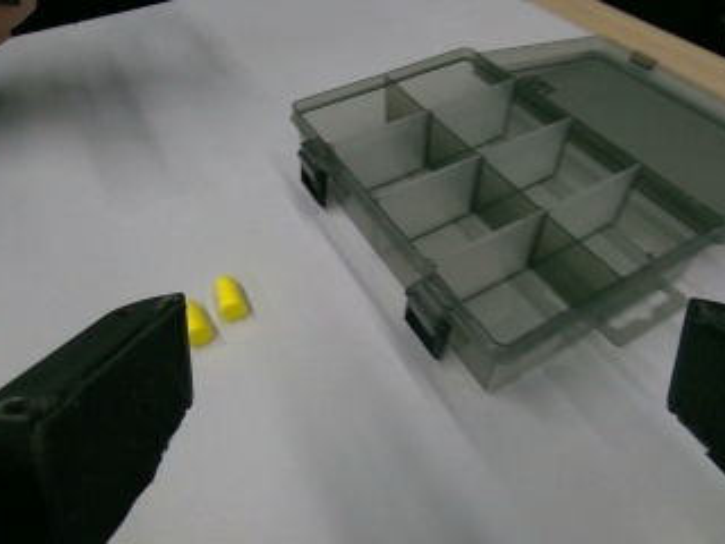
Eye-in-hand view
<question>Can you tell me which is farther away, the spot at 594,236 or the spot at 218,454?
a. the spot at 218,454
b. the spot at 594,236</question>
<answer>b. the spot at 594,236</answer>
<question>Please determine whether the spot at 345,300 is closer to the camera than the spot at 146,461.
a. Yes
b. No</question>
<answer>b. No</answer>
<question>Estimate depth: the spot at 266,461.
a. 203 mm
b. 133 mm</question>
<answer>a. 203 mm</answer>
